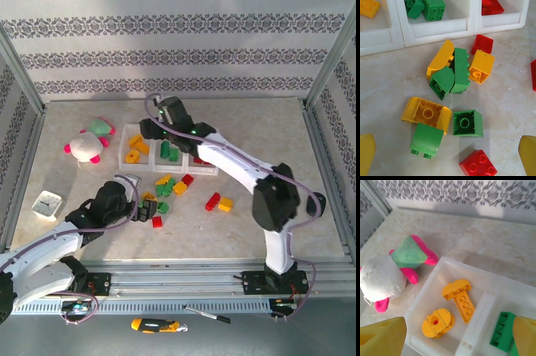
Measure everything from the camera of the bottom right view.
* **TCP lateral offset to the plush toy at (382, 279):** Left 17 centimetres.
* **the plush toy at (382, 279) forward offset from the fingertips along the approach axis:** 21 centimetres.
